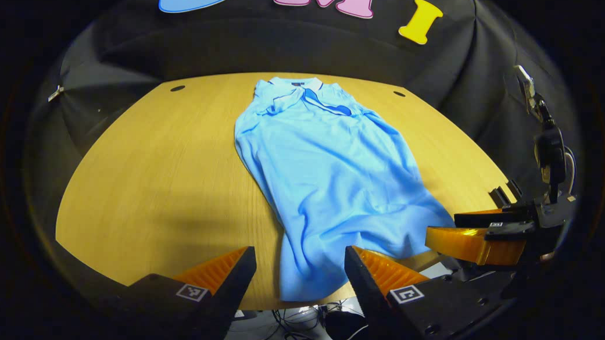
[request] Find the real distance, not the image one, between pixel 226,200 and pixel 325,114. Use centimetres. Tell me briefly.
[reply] My estimate is 26.6 cm.
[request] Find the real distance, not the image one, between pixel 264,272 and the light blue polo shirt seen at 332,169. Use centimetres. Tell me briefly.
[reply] My estimate is 16.6 cm.
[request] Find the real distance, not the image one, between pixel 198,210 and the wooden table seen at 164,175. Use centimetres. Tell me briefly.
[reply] My estimate is 9.0 cm.
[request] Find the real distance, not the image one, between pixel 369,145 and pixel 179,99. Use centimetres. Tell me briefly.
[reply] My estimate is 48.2 cm.
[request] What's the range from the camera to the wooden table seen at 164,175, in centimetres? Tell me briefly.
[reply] That's 20.7 cm.
